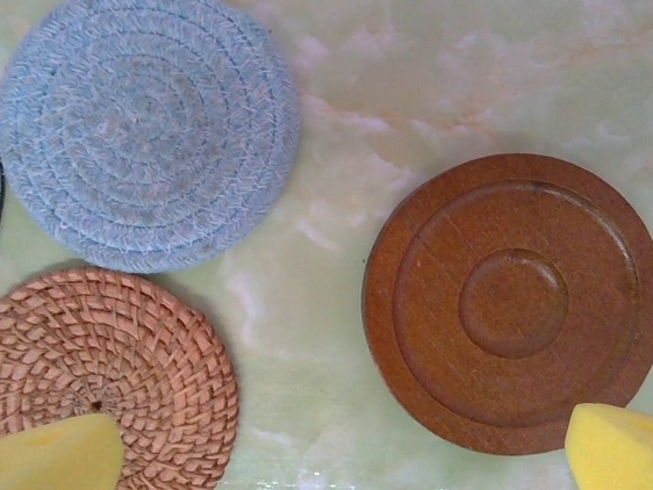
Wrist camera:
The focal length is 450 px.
Quick sanity check: pixel <480, 11> more than 6.8 centimetres out from the camera?
Answer:
Yep
Please report the distance between the lens and pixel <542, 150>. Use cm.
Answer:
17
Depth reading at pixel <232, 236>? Use cm.
Answer:
16
Estimate the distance from the camera to pixel <223, 124>. Use cm.
Answer:
16
the depth at pixel <394, 80>? Use cm.
Answer:
17
Estimate the camera's range to pixel <647, 19>. Use cm.
Answer:
17
If I'm looking through this camera, how far away is pixel <354, 52>? Use cm.
Answer:
17
What's the distance between pixel <232, 236> and pixel <223, 124>? Use cm.
Answer:
4
